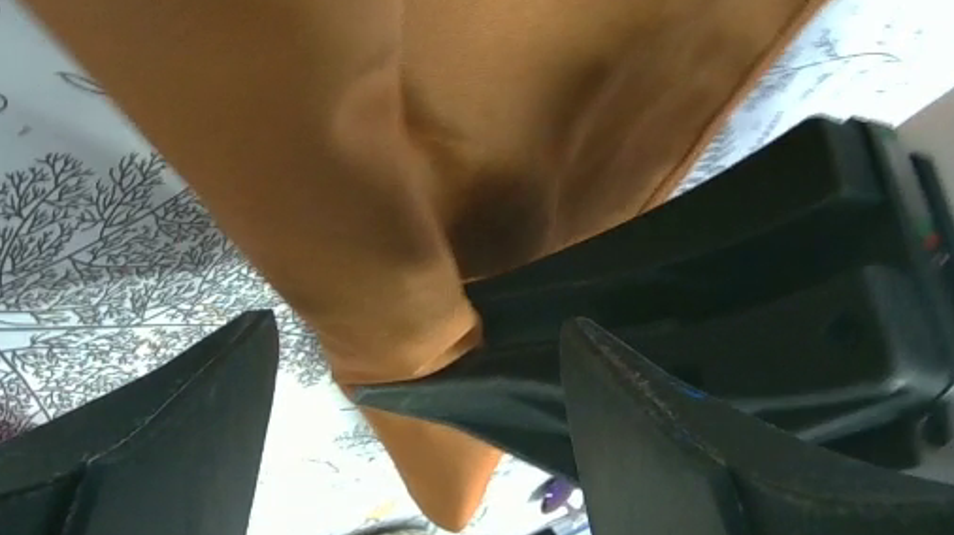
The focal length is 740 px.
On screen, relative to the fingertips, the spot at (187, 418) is lower.
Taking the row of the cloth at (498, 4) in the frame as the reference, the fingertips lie below it.
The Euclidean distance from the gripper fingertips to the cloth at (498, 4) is 7 cm.
